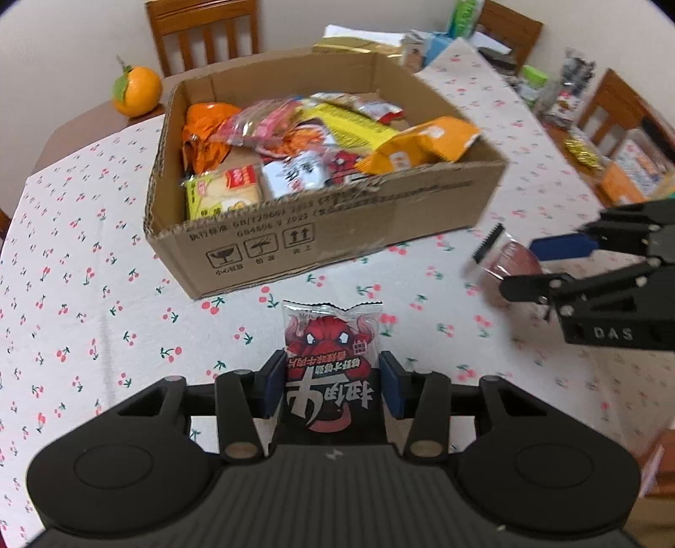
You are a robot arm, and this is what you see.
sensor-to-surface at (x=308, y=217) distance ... 0.179 meters
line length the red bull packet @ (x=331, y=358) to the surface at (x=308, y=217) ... 0.083 meters
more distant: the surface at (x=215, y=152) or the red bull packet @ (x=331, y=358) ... the surface at (x=215, y=152)
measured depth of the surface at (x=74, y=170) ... 0.294 meters
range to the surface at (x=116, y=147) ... 0.312 meters
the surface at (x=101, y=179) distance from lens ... 0.281 meters
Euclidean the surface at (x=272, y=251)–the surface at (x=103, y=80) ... 1.217 meters
